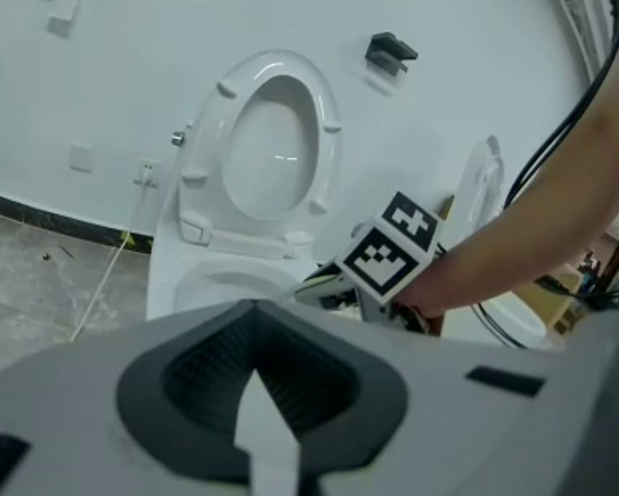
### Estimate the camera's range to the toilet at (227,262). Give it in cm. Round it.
Its depth is about 50 cm.

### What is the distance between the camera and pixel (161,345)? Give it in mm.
That's 69 mm.

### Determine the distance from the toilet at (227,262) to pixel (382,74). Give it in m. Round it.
approx 0.91 m

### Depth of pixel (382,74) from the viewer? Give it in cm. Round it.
I'd estimate 80 cm.

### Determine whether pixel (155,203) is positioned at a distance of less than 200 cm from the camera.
yep

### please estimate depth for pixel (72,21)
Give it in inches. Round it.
11 in.

